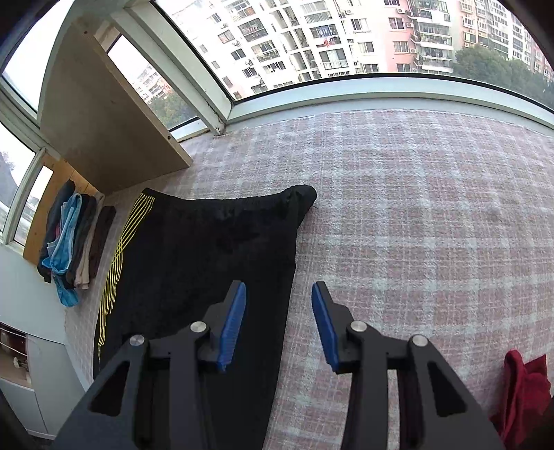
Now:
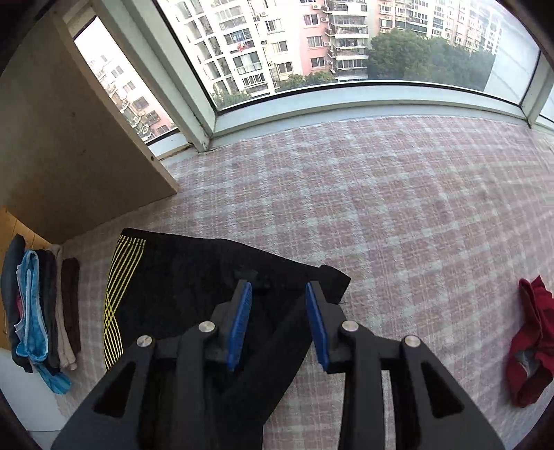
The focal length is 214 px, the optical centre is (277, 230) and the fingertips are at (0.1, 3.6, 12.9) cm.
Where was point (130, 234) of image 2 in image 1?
[147, 192]
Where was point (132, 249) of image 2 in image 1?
[145, 204]
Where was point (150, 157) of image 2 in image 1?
[167, 136]
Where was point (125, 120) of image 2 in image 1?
[148, 108]
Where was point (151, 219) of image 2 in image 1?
[167, 184]
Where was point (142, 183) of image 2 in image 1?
[163, 155]
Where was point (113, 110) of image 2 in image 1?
[137, 101]
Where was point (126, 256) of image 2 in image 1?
[141, 208]
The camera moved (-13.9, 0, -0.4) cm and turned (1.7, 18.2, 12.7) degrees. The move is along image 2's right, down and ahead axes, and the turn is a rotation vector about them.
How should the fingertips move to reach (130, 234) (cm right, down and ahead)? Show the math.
Match in image 1: (147, 192)
Lens distortion: too large to triangulate
Depth by eye ≈ 27.0 cm
Right of the camera ≈ -22.6 cm
Down from the camera ≈ 0.6 cm
From the fingertips = (right, down, depth) - fingertips = (-22.6, 0.6, 27.0) - (0.1, 3.6, 12.9) = (-22.7, -3.0, 14.1) cm
Between the fingers? no
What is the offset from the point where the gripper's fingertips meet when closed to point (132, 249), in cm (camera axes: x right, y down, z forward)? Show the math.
Match in image 1: (145, 204)
Lens distortion: too large to triangulate
Depth by eye ≈ 26.4 cm
Right of the camera ≈ -21.7 cm
Down from the camera ≈ 2.8 cm
From the fingertips = (right, down, depth) - fingertips = (-21.7, 2.8, 26.4) - (0.1, 3.6, 12.9) = (-21.8, -0.8, 13.5) cm
Between the fingers? no
